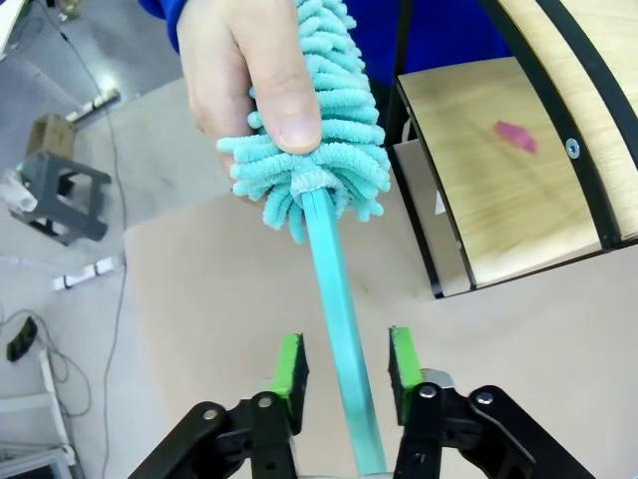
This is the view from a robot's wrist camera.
Straight-line distance, the teal duster @ [329, 150] to pixel [88, 14]: 3123 millimeters.
Pixel [345, 48] lies at roughly 146 millimeters from the camera.
From the lens, the teal duster @ [329, 150] is about 129 millimeters away.
The range from the camera to pixel [398, 351] is 126 millimeters.
Relative to the camera, pixel [88, 14] sits at a depth of 1962 millimeters.
